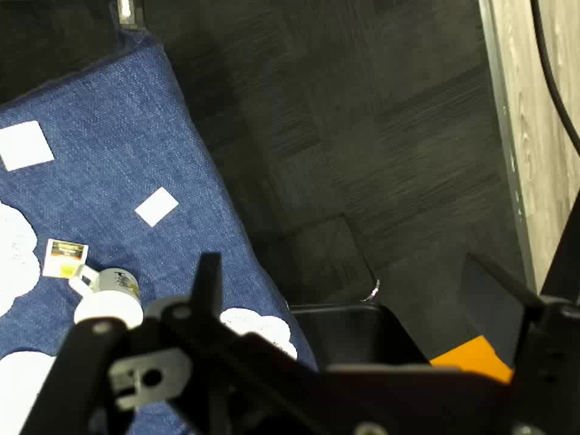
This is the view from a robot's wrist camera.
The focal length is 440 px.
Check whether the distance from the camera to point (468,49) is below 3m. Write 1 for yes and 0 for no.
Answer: 1
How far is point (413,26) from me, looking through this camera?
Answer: Looks like 1.576m.
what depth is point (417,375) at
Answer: 0.097m or so.
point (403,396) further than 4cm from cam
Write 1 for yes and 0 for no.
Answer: 1
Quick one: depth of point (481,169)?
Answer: Roughly 1.948m from the viewpoint.
